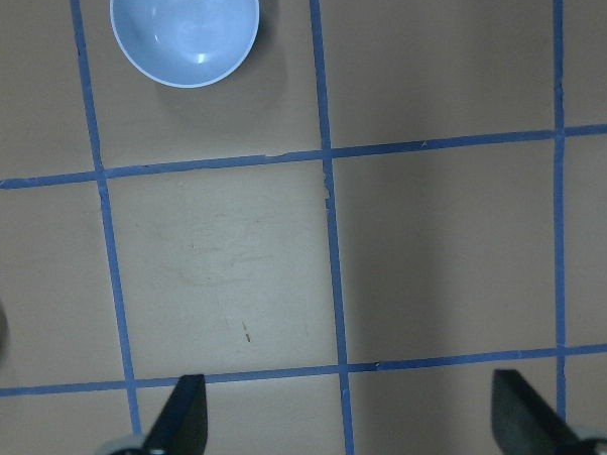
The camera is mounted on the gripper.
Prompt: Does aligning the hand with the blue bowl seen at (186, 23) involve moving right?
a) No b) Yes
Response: a

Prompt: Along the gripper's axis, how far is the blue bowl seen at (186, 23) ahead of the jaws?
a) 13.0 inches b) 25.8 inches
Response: a

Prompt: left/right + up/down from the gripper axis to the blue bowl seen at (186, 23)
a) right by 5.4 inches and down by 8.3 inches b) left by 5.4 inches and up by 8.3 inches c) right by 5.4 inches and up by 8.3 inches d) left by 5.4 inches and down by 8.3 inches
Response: b

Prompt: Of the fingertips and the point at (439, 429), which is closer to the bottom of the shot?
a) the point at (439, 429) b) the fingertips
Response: a

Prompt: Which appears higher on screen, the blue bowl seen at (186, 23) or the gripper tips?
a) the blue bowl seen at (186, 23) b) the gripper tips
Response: a

